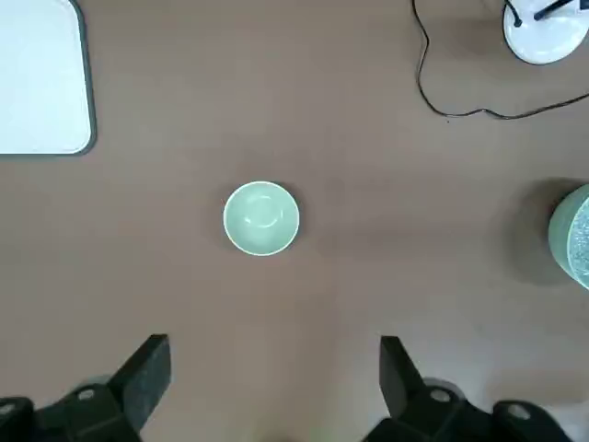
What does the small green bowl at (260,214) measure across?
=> 12.2 cm
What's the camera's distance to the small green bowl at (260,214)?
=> 59.9 cm
